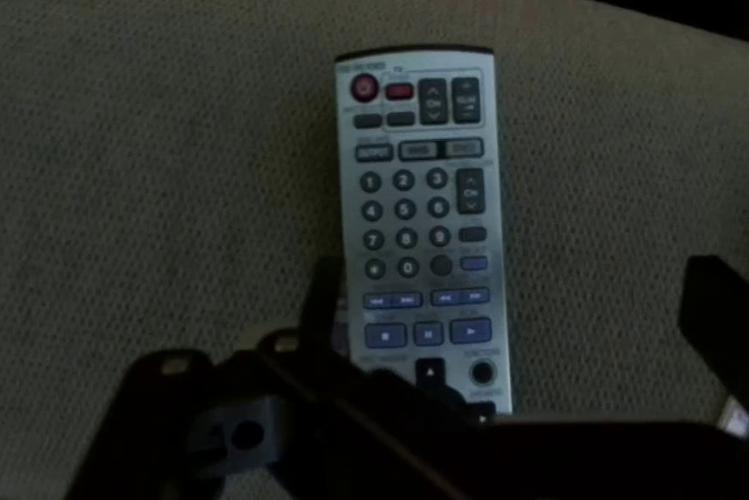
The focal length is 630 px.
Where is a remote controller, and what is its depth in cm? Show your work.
Pixel: (424, 226)
Edges: (406, 46), (423, 375)
Size in the image = √((423 - 406)² + (375 - 46)²) = 329 px
Physical size ≈ 10.8 cm
Depth = focal length × physical size / size in the image = 630 × 10.8 / 329 = 20.7 cm
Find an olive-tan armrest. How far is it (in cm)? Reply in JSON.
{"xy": [150, 99], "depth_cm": 22.3}
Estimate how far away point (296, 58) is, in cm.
23.2
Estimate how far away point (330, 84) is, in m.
0.229
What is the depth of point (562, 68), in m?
0.248
